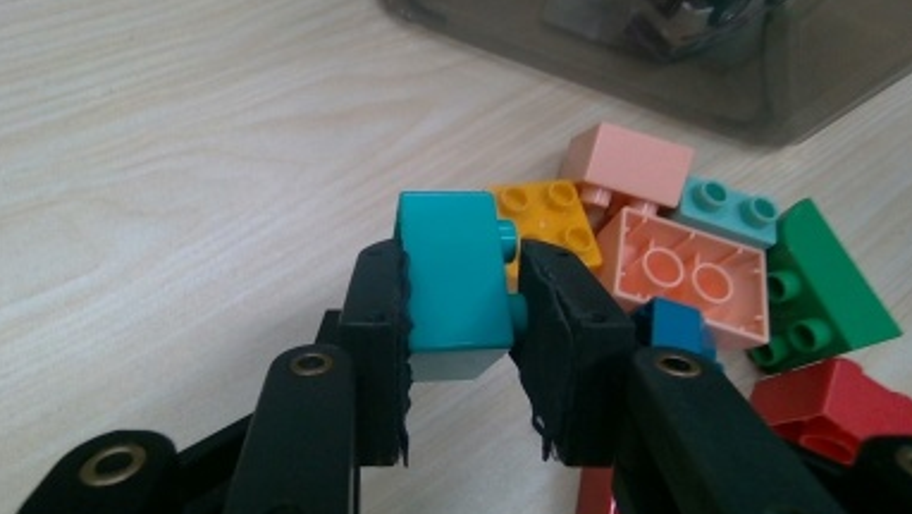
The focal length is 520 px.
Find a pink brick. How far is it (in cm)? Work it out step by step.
Pixel: (667, 261)
Edges: (605, 255), (766, 307)
Size in the image = √((766 − 605)² + (307 − 255)²) = 169 px
Physical size ≈ 5.1 cm
Distance = focal length × physical size / size in the image = 520 × 5.1 / 169 = 15.7 cm
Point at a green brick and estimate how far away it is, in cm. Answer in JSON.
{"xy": [829, 314], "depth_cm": 15.0}
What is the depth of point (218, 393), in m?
0.146
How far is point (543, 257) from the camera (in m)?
0.100
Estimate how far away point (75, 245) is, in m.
0.159
